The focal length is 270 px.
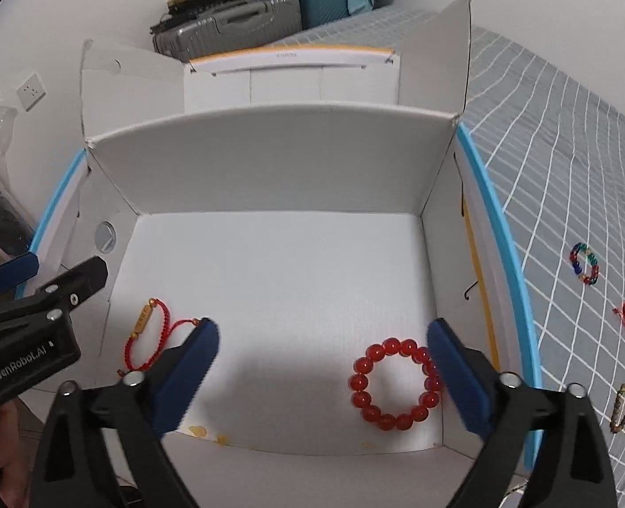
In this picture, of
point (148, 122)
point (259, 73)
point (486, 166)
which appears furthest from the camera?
point (259, 73)

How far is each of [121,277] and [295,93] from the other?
0.34 m

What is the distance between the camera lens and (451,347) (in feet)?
0.27

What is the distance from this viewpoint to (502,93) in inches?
17.76

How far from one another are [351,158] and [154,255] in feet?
0.72

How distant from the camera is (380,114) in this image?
169 millimetres

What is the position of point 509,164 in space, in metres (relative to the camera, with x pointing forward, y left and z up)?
(0.313, -0.293, 0.133)

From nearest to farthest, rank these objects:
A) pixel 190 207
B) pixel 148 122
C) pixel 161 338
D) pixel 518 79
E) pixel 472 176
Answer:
1. pixel 472 176
2. pixel 148 122
3. pixel 161 338
4. pixel 190 207
5. pixel 518 79

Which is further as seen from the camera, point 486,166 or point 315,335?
point 486,166

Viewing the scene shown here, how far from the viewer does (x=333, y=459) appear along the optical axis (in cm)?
15.8

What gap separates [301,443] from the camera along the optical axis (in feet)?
0.56

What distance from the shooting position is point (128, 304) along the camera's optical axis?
23.0 centimetres

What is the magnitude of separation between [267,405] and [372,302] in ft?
0.40

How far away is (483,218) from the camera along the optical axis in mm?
134

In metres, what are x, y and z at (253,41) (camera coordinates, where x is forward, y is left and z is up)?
(0.616, 0.185, 0.625)

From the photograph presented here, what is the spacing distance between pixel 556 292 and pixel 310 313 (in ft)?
0.88

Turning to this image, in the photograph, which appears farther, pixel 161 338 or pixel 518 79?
pixel 518 79

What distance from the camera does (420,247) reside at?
0.24m

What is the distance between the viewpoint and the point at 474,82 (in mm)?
469

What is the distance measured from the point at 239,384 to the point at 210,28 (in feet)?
2.61

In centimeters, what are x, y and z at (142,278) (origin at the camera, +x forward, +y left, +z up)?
(24.4, 17.7, -2.6)

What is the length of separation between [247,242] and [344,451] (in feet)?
0.66

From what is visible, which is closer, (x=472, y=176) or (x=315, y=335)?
(x=472, y=176)
